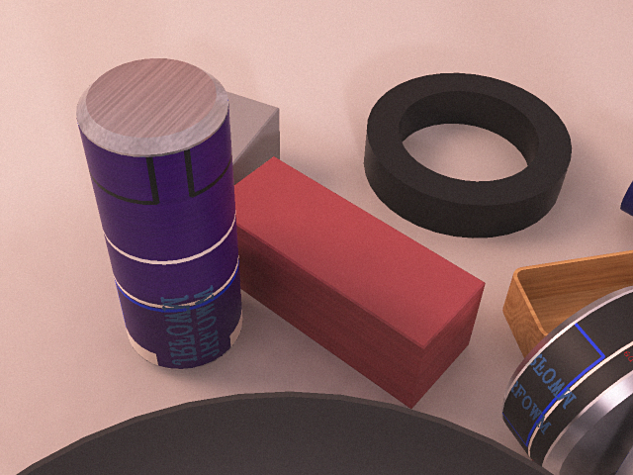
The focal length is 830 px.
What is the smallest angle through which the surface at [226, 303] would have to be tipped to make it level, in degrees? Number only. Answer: 90
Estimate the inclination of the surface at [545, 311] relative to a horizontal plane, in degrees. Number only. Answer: 0
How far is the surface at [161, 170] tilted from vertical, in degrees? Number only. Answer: 0
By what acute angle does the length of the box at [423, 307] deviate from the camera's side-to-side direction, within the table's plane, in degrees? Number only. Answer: 40
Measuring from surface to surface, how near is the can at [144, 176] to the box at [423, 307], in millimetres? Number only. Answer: 7
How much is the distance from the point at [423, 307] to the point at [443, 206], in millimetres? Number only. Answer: 92
